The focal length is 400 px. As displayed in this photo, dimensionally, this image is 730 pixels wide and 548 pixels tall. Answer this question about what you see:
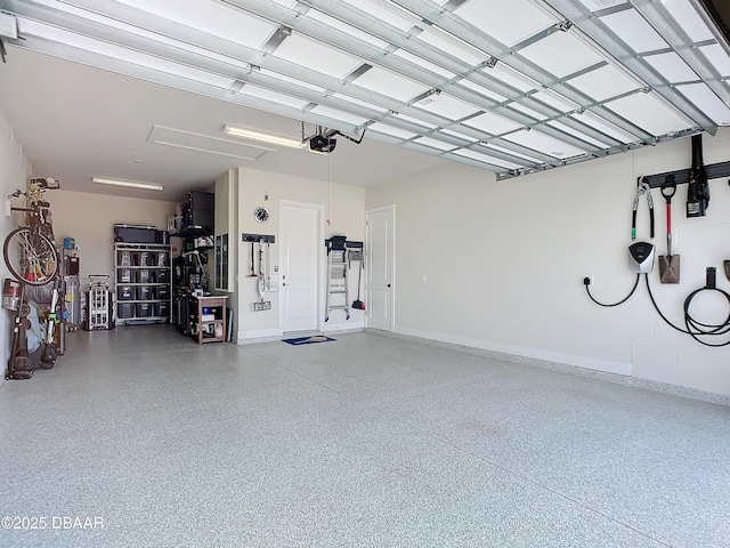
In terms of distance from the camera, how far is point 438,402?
4000mm

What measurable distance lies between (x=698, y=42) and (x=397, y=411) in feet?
11.4

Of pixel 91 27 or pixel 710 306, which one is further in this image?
pixel 710 306

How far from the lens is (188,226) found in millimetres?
8383

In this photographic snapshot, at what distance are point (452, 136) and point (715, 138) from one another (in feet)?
8.68

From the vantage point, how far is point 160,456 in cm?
277

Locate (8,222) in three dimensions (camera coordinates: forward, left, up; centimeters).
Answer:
(505, 446, 65)

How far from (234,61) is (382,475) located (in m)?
2.95

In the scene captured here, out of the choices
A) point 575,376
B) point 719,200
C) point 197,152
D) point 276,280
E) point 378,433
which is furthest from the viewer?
point 276,280

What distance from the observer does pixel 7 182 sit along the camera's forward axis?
16.4 feet

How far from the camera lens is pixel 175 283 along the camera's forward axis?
410 inches

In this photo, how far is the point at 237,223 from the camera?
7.23 metres

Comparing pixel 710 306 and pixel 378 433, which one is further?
pixel 710 306

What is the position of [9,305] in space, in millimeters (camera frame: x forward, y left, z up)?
(4652, 4091, -361)

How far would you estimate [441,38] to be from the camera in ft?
8.42

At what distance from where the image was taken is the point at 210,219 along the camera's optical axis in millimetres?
8414

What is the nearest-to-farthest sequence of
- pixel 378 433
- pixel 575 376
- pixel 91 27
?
pixel 91 27 < pixel 378 433 < pixel 575 376

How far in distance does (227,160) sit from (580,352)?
602 cm

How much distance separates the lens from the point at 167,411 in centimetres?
366

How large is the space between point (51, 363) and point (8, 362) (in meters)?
0.48

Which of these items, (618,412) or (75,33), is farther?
(618,412)

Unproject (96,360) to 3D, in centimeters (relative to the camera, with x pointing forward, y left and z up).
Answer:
(579, 385, -123)

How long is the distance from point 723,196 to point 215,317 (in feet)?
24.3
